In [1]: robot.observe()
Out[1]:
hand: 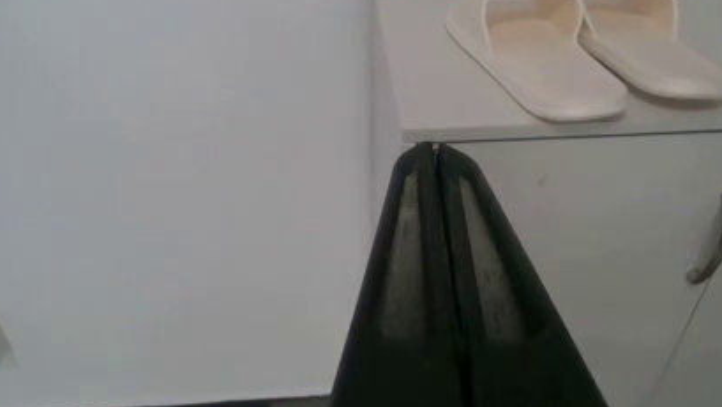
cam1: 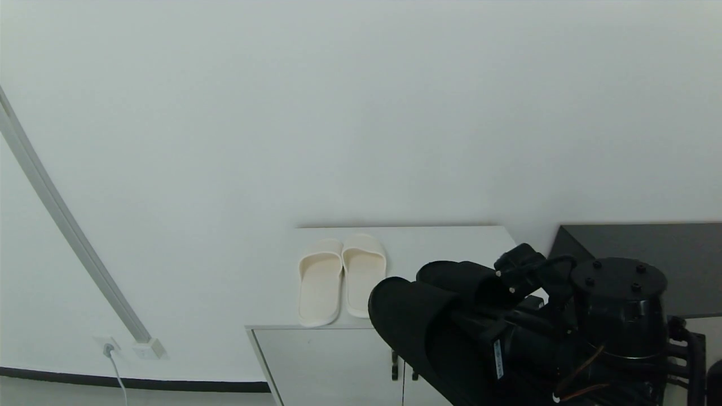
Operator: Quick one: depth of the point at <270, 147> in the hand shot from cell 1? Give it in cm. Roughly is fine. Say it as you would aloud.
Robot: Fifty-nine centimetres
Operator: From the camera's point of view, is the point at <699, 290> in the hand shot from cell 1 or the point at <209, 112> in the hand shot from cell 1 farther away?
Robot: The point at <209, 112> in the hand shot from cell 1
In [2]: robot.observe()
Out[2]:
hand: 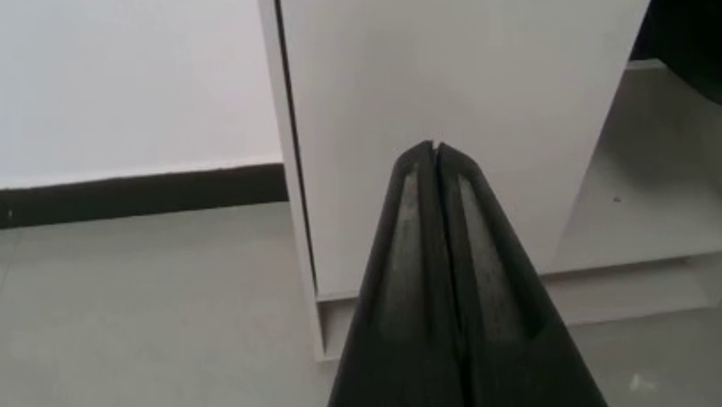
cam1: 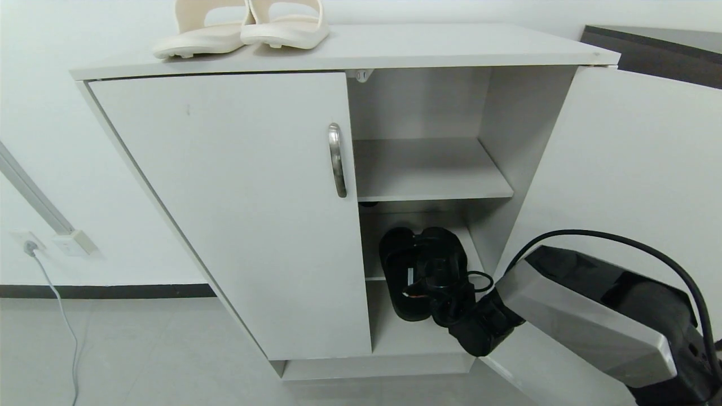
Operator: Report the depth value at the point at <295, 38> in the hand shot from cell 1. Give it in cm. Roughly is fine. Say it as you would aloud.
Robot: Fifty-three centimetres
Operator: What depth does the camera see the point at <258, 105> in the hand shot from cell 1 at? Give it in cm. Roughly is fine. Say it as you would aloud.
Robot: Fifty-seven centimetres
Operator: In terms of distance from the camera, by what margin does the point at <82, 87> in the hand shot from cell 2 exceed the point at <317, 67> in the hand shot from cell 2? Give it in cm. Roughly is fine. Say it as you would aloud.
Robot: Twenty-five centimetres
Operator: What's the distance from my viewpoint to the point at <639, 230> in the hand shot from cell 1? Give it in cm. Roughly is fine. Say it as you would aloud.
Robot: Thirty-six centimetres
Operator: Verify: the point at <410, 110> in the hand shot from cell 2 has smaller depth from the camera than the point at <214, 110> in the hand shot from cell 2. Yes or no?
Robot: Yes
